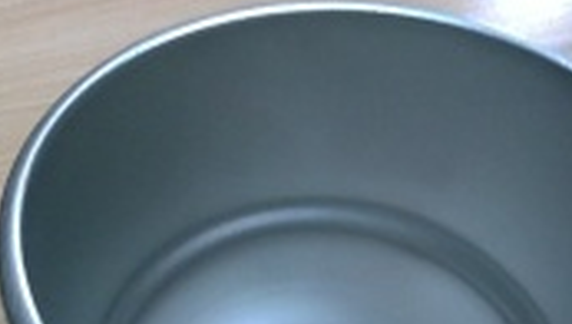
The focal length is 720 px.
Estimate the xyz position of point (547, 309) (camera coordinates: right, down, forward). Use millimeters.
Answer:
(37, 21, 102)

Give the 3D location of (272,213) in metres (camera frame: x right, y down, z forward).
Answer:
(-0.002, 0.009, 0.118)

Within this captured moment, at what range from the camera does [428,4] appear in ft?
0.900

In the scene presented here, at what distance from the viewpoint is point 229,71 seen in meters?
0.102

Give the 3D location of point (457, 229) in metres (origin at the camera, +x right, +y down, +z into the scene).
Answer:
(0.027, 0.011, 0.112)

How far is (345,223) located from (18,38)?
6.82 inches

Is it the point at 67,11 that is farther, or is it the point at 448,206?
the point at 67,11

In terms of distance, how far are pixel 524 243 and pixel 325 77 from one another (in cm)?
3.7

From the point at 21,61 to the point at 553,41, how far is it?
0.184 metres

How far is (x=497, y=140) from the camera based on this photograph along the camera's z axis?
104 mm

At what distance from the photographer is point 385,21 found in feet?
0.338

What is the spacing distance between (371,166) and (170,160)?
0.032 meters

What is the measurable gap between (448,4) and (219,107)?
191 mm

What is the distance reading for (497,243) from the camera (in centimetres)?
10.8

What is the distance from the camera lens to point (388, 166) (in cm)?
11.3

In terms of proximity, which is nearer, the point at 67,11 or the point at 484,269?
the point at 484,269

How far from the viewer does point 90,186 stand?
0.297 feet

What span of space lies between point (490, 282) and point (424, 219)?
0.014 meters

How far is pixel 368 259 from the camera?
0.122m

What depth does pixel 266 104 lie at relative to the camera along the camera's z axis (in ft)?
0.352
